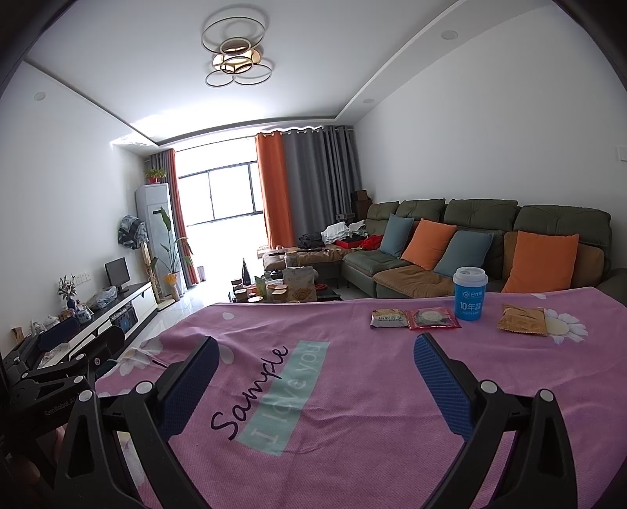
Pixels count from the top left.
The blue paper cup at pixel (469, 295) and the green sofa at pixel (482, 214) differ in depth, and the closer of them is the blue paper cup.
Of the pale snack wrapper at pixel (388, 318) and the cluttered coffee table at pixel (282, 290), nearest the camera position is the pale snack wrapper.
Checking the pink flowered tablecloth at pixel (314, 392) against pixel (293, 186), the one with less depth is the pink flowered tablecloth at pixel (314, 392).
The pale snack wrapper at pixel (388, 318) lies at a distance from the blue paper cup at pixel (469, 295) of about 0.13 m.
